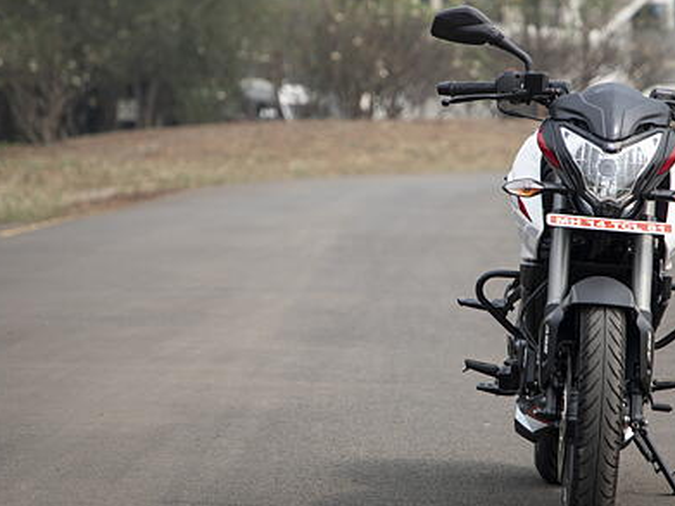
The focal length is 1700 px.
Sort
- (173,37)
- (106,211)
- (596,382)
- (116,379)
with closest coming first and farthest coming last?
(596,382), (116,379), (106,211), (173,37)

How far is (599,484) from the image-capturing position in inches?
214

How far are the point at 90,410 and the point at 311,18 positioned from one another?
44902mm

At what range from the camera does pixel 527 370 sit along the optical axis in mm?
6103

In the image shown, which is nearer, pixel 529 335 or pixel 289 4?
pixel 529 335

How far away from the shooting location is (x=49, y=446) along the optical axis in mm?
7524

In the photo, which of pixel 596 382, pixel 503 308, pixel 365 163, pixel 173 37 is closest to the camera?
pixel 596 382

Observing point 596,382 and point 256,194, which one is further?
point 256,194

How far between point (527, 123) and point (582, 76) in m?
4.65

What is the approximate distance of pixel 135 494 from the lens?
6.58 metres

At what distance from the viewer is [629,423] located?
5669 millimetres

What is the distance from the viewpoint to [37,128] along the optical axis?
48.3m

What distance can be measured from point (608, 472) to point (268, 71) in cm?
5006

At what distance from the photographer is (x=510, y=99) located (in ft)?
20.5

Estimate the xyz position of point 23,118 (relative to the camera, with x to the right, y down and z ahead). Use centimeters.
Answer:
(-887, -381, 4860)

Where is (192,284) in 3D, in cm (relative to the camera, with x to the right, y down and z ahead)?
(-119, 26, 1410)

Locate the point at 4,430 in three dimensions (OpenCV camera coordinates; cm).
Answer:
(-153, 82, 788)

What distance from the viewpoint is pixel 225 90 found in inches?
2130

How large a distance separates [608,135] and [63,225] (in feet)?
49.9

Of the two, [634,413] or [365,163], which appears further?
[365,163]

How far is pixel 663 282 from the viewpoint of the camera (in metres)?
6.04

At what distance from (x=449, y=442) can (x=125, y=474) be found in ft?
4.90

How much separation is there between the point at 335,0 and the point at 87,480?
4938cm
